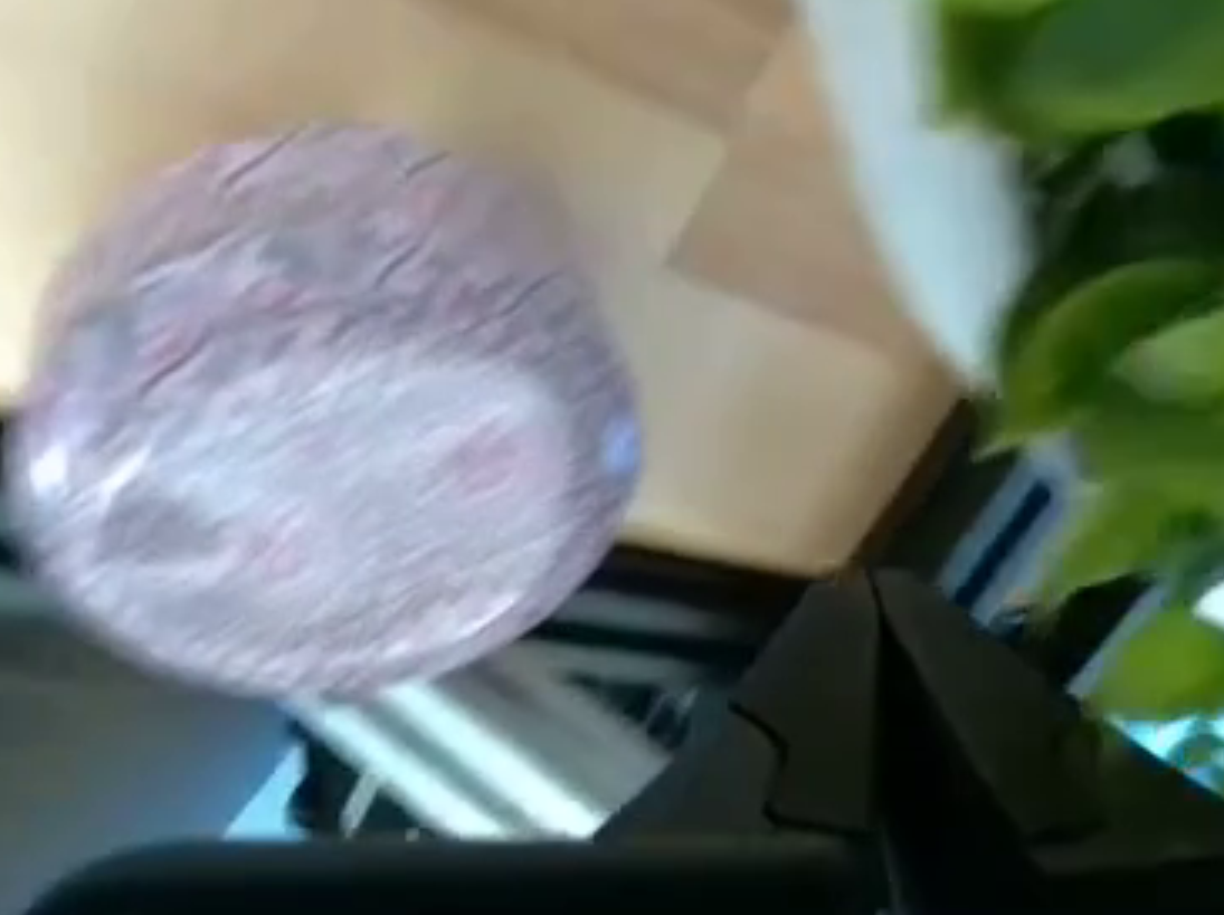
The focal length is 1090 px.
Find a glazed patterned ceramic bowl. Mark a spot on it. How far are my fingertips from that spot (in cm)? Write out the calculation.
Where the fingertips would meet: at (881, 615), depth ~ 10.9 cm
Glazed patterned ceramic bowl: at (323, 440), depth ~ 11.0 cm
Forward = object depth - fingertip depth = 11.0 - 10.9 = 0.1 cm
Right of the fingertips ~ -5.6 cm
Down from the fingertips ~ -1.7 cm
Distance = sqrt(forward**2 + right**2 + down**2) = sqrt(0.1**2 + (-5.6)**2 + (-1.7)**2) = 5.9 cm
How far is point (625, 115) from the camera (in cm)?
14.3
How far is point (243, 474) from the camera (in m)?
0.109
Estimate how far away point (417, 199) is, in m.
0.111
